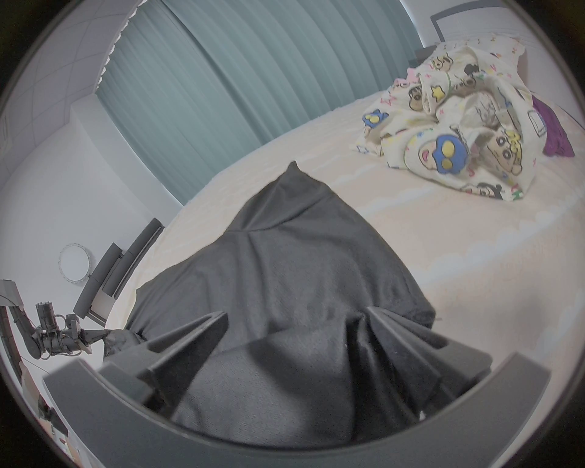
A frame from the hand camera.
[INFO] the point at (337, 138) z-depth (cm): 33.1
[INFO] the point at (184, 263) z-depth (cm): 26.6
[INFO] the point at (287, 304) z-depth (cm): 11.5
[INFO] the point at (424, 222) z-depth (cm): 10.3
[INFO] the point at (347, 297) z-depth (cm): 9.6
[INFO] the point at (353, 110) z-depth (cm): 52.7
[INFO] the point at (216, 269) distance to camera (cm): 20.0
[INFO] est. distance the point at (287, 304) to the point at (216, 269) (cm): 13.1
